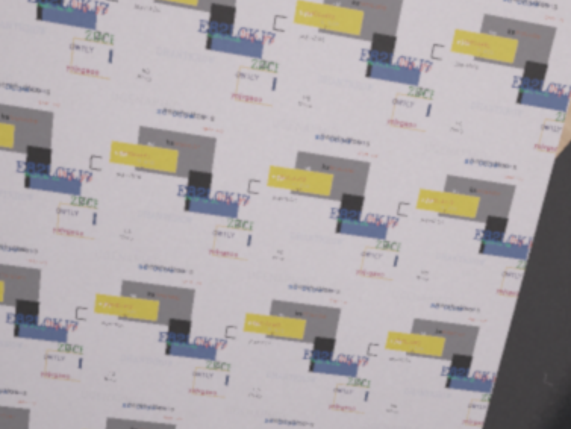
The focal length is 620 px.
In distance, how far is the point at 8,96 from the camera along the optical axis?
0.619 ft

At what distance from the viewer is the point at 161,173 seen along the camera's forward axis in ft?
0.649

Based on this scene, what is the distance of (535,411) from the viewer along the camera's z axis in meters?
0.229

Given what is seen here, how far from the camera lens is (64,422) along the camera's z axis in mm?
209

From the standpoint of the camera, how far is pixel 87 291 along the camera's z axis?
0.662 feet

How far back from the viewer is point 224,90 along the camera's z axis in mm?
196

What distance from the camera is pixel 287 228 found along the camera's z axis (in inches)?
8.10

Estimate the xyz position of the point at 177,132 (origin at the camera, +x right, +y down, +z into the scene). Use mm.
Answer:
(-34, -25, 196)

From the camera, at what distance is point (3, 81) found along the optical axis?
0.616 ft

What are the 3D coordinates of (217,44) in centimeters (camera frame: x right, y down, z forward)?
(-2.1, -5.1, 19.3)

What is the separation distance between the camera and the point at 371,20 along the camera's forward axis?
19.7 cm
